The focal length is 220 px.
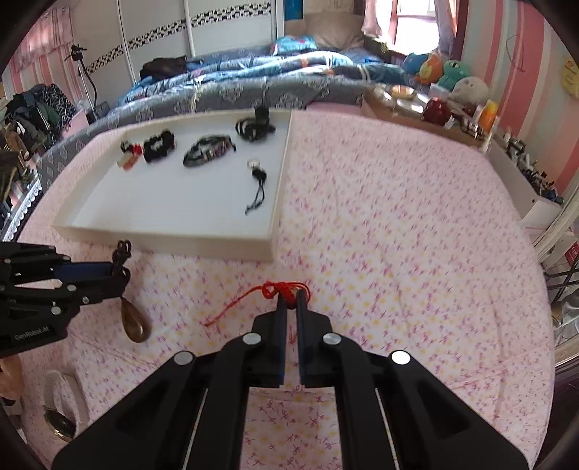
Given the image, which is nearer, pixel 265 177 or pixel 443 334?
pixel 443 334

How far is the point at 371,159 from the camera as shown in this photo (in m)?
0.28

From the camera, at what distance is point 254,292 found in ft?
0.57

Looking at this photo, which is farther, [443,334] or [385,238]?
[385,238]

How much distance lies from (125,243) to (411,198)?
0.30 m

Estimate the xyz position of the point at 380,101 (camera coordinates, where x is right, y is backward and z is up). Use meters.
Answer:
(0.224, -0.446, 0.338)

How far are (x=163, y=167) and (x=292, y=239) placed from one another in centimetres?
22.4

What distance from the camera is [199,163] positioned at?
26.7 cm

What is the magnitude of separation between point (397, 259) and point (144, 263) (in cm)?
24.3

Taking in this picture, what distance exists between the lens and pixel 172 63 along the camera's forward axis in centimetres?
146.9

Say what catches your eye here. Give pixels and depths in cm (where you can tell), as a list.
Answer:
- red string bracelet (286, 289)
- flowered bedspread (398, 217): 21.8 cm
- tray (229, 211): 22.0 cm

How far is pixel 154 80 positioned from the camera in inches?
55.98

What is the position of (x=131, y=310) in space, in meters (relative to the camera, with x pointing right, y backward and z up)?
(-0.135, -0.147, -0.062)

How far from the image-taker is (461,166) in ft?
0.93

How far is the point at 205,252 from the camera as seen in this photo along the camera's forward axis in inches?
7.11

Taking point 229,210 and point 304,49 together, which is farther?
point 304,49

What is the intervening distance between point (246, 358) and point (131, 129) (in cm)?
45.0

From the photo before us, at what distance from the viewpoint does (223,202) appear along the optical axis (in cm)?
22.8
